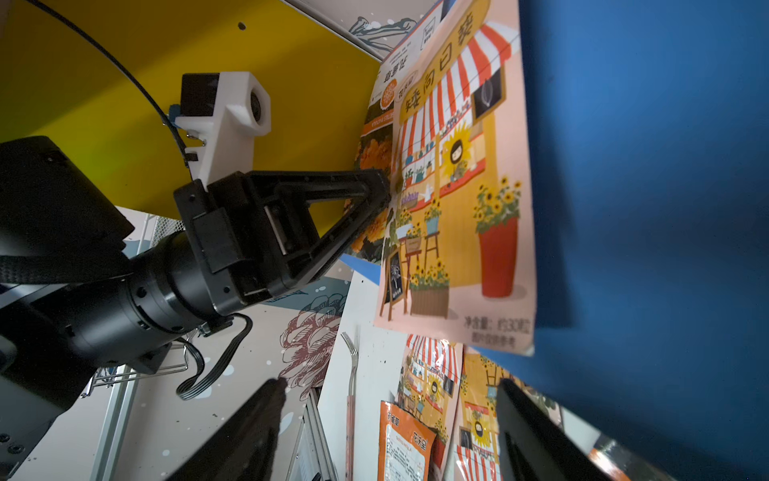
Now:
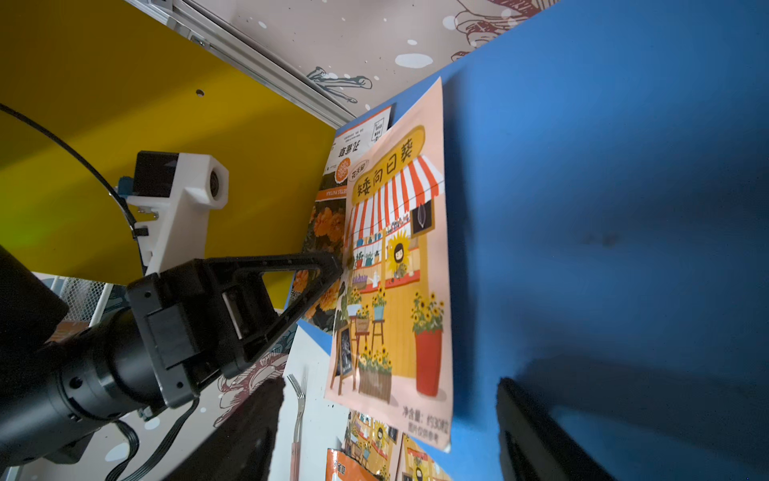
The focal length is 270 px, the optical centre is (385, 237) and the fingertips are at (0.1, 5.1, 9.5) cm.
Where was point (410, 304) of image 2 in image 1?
[472, 202]
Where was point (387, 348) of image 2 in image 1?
[443, 260]
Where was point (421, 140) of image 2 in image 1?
[485, 6]
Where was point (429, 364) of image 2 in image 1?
[500, 262]
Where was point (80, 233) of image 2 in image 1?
[146, 168]
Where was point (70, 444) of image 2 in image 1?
[147, 355]
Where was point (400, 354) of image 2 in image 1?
[459, 262]
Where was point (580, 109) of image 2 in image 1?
out of view
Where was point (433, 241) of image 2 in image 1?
[505, 114]
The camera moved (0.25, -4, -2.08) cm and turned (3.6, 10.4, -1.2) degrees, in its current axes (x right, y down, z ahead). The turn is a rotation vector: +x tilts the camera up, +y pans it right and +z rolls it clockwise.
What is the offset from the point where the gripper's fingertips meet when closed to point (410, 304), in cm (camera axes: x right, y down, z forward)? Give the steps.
Match in image 1: (472, 202)
Lens distortion: small, but non-square pixels can throw off triangulation
Estimated depth ≈ 13.5 cm
Right of the camera ≈ 1.3 cm
Down from the camera ≈ 3.1 cm
From the fingertips = (right, down, depth) − fingertips = (1.3, 3.1, 13.5) − (0.1, 5.1, 9.5) = (1.2, -2.0, 4.0) cm
Would the fingertips close on that exact spot? no
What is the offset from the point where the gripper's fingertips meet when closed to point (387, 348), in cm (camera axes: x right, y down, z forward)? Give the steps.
Match in image 1: (443, 260)
Lens distortion: small, but non-square pixels can throw off triangulation
Estimated depth ≈ 14.1 cm
Right of the camera ≈ 0.1 cm
Down from the camera ≈ 5.4 cm
From the fingertips = (right, down, depth) − fingertips = (0.1, 5.4, 14.1) − (0.1, 5.1, 9.5) = (0.0, 0.3, 4.6) cm
Would the fingertips close on that exact spot? no
